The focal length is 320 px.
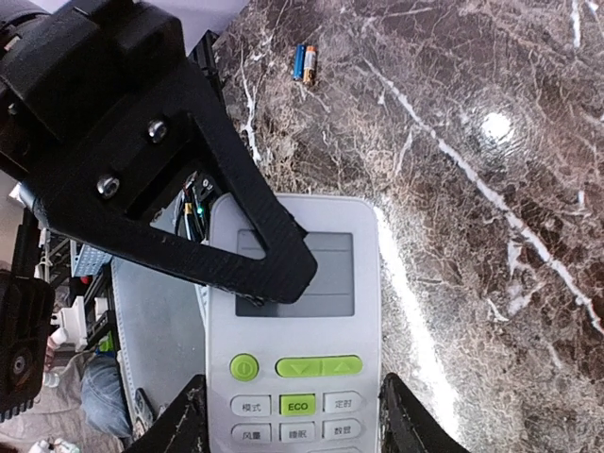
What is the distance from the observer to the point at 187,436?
0.07 m

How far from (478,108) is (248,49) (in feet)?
1.01

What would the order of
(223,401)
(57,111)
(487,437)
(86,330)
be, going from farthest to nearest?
(86,330), (487,437), (223,401), (57,111)

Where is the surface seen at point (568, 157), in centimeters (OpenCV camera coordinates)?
(16.4, -4.2, 14.1)

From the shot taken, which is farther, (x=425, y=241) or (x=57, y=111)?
(x=425, y=241)

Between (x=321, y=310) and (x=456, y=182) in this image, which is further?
(x=456, y=182)

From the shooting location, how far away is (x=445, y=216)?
197 millimetres

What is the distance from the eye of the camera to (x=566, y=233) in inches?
5.52

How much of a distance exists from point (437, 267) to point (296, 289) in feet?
0.46

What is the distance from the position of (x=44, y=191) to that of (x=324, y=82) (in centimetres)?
26.6

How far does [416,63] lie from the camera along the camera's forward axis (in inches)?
8.56

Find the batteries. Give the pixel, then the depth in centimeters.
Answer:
(304, 63), 29.5 centimeters

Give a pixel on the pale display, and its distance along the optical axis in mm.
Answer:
(321,255), 98 mm

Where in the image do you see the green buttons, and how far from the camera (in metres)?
(319, 365), 0.090 metres

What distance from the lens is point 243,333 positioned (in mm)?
90

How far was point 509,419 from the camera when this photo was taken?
14.6 centimetres

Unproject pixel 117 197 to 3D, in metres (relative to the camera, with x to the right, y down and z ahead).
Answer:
(-0.049, -0.008, 0.080)

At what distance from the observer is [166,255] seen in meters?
0.08

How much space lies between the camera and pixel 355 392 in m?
0.09

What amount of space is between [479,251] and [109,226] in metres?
0.19
